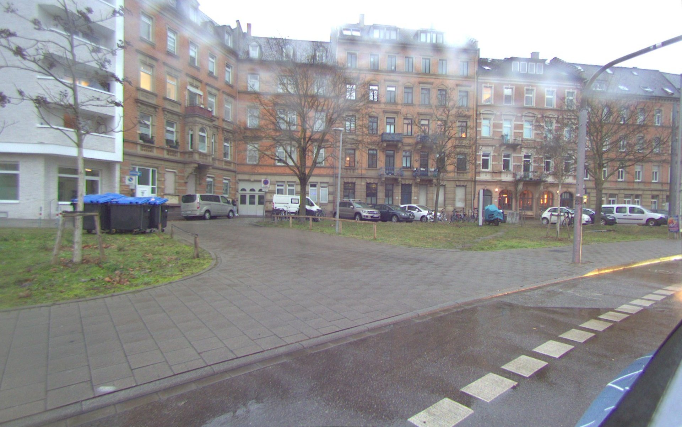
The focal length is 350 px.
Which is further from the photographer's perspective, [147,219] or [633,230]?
[633,230]

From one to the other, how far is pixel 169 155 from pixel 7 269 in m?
23.7

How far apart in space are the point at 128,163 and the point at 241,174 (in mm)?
12713

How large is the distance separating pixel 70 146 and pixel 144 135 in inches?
359

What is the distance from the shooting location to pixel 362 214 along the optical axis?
24.7 m

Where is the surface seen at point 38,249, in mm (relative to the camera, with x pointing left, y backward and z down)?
(7673, -9074, 989)

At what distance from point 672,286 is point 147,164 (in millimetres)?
29158

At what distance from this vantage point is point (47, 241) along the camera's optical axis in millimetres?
10559

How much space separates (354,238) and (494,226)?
44.2ft

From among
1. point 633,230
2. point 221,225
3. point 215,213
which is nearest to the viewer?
point 221,225

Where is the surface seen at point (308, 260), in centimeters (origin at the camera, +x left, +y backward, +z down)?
(69, -872, 120)

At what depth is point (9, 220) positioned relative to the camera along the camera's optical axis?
2007 centimetres

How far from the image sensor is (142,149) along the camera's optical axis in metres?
26.2

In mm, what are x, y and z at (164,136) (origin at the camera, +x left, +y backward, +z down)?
(13704, -28068, -5606)

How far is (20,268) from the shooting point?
6671mm

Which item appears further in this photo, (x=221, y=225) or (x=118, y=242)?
(x=221, y=225)

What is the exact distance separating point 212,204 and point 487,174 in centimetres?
2986

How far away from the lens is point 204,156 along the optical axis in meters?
30.8

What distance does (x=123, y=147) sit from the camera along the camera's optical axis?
2475 centimetres

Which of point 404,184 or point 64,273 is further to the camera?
point 404,184

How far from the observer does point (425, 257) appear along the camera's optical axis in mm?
9461

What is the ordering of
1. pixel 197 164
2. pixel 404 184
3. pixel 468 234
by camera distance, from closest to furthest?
pixel 468 234 < pixel 197 164 < pixel 404 184

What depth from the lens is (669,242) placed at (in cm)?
1625
